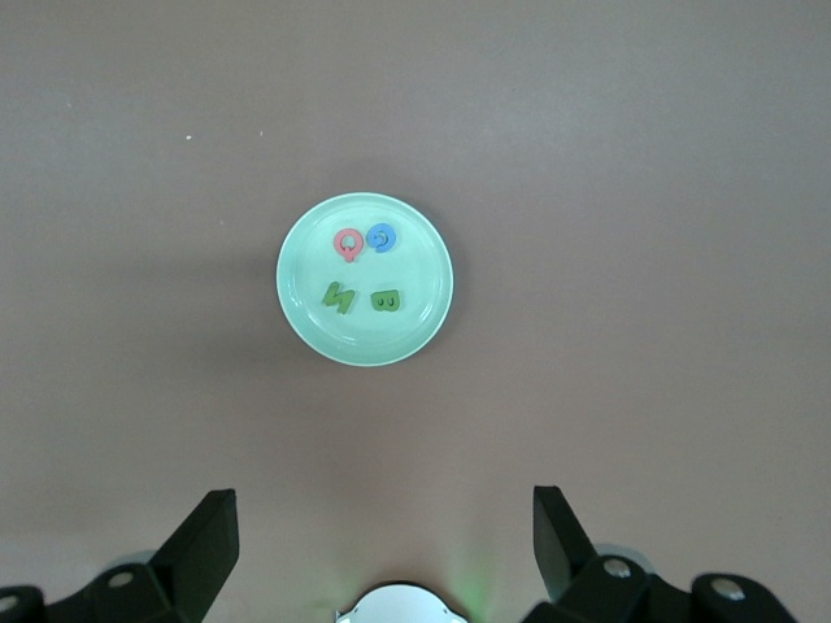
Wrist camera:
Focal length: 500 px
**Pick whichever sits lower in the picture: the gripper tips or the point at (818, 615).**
The point at (818, 615)

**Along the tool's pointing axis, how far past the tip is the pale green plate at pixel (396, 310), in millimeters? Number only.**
432

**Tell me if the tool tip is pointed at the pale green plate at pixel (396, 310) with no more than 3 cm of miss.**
Yes

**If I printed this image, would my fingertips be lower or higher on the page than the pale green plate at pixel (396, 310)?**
Lower

